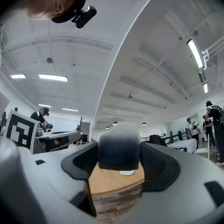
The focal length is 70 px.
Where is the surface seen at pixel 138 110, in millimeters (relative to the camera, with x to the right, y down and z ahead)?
(2544, -186, 5973)

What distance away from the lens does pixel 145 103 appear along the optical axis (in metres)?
4.67

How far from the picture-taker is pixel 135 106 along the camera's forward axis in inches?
209.75

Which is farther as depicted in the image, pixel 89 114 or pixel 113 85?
pixel 89 114

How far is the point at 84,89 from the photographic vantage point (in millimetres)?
3669

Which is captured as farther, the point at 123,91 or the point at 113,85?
the point at 123,91

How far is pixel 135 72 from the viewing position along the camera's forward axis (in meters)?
2.43

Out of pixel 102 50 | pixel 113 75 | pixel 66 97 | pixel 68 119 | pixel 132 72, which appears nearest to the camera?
pixel 113 75

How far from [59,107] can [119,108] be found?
535.6cm

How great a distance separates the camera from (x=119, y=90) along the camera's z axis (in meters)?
3.70

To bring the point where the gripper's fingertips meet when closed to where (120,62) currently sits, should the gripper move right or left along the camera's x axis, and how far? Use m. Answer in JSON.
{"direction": "right", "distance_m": 0.103}

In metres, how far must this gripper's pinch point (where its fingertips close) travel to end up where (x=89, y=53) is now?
2.80

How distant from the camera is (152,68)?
6.015 ft

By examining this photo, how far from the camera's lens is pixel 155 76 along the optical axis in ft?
7.94

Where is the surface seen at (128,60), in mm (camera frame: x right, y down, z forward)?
(219, -738, 781)

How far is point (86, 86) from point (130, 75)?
238.5cm

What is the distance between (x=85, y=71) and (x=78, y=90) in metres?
1.50

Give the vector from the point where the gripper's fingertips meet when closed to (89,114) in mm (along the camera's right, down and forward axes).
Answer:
(-2044, 170, 5923)

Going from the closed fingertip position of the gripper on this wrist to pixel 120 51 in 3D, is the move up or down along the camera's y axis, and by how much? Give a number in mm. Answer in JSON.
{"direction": "up", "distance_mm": 825}

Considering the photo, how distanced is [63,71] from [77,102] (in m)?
2.85

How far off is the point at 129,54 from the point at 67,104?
629.2 centimetres

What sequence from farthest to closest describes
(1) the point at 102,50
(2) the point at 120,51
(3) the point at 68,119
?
(3) the point at 68,119, (1) the point at 102,50, (2) the point at 120,51

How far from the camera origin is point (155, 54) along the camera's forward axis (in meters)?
1.45

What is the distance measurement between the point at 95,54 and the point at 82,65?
778 millimetres

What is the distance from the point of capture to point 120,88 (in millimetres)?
3510

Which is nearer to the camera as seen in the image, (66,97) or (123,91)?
(123,91)

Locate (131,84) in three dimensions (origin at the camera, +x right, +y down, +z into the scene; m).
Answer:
(0.899, -1.341, 2.964)
